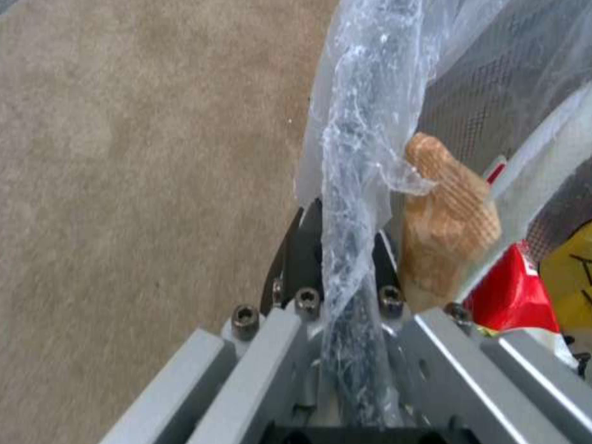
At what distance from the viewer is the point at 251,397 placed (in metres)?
0.07

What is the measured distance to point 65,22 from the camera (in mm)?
528

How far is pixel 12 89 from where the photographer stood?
45.6 cm

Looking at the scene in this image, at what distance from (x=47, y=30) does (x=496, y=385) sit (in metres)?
0.69

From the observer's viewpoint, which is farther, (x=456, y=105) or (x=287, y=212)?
(x=287, y=212)

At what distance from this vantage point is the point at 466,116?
0.640ft

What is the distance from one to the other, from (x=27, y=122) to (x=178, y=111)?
205 mm

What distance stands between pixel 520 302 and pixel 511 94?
101mm

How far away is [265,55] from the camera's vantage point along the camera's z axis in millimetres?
616

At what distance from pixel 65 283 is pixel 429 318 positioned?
42.4 cm

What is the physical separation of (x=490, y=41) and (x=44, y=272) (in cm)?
46.8

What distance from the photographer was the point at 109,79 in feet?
1.66

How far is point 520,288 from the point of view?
20.6 cm

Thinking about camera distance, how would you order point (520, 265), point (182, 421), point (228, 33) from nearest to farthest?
point (182, 421), point (520, 265), point (228, 33)

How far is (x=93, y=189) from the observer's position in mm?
425

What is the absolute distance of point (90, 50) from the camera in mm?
519

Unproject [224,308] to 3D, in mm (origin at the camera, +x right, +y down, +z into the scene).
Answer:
(-93, 84, 404)

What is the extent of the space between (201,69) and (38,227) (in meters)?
0.31

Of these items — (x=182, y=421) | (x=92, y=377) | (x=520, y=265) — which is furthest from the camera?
(x=92, y=377)

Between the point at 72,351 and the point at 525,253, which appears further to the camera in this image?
the point at 72,351

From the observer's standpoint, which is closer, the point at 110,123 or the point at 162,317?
the point at 162,317

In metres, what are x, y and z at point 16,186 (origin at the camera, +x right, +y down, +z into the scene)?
(-0.362, -0.034, 0.402)

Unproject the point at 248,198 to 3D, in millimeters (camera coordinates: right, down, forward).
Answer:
(-73, -27, 478)
